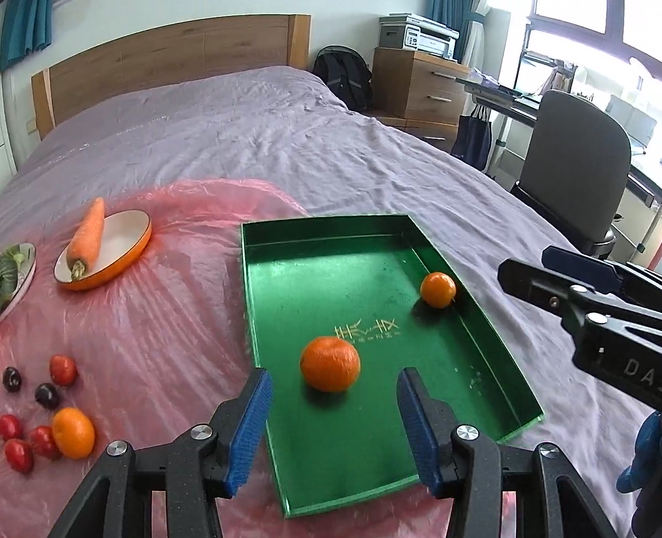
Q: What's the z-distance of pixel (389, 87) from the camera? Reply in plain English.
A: The distance from the camera to pixel (389, 87) is 150.9 cm.
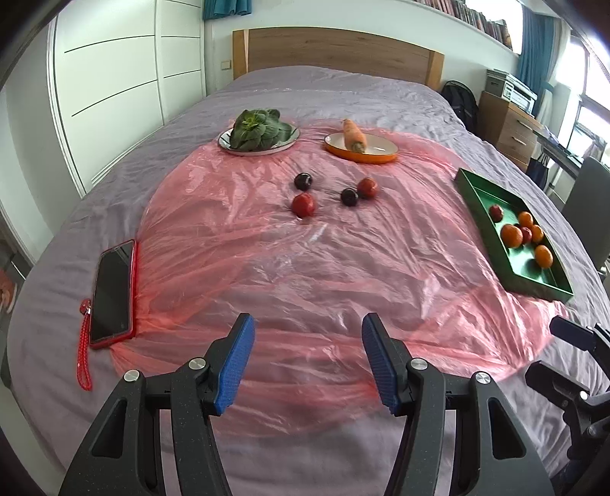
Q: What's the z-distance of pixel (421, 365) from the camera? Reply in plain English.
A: The distance from the camera to pixel (421, 365) is 7.2 cm.
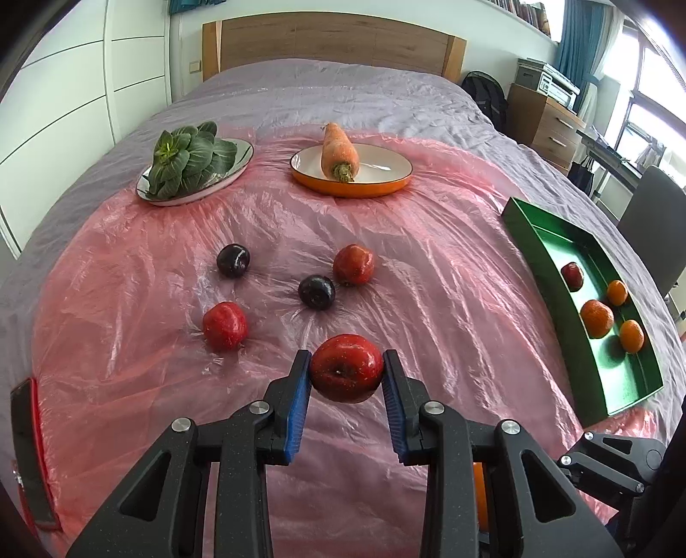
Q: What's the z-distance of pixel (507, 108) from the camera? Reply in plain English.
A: The distance from the camera to pixel (507, 108) is 125.5 cm.
